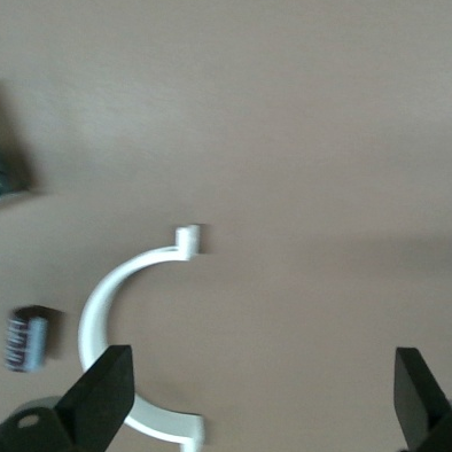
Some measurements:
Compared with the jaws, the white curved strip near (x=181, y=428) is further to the left in the image.
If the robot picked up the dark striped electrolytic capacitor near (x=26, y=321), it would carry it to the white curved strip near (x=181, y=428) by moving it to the right in the frame.
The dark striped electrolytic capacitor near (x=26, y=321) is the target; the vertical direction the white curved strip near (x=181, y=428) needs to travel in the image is up.
